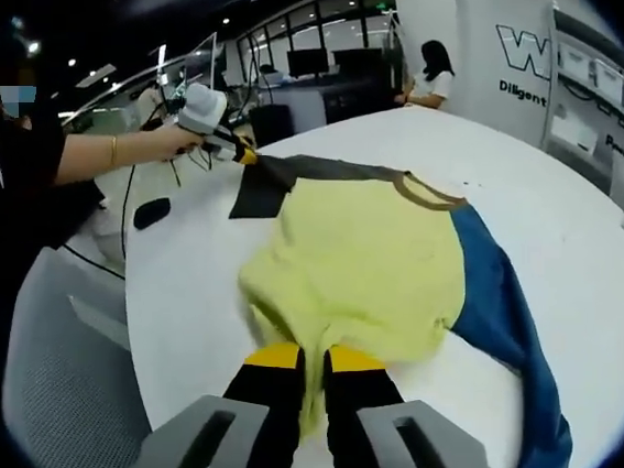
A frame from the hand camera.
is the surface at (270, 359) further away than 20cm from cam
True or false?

false

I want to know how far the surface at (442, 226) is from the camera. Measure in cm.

28.6cm

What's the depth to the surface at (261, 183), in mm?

437mm

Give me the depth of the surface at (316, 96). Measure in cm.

185.5cm

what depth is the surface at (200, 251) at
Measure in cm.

31.9cm

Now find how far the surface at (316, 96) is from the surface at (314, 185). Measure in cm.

187.5cm

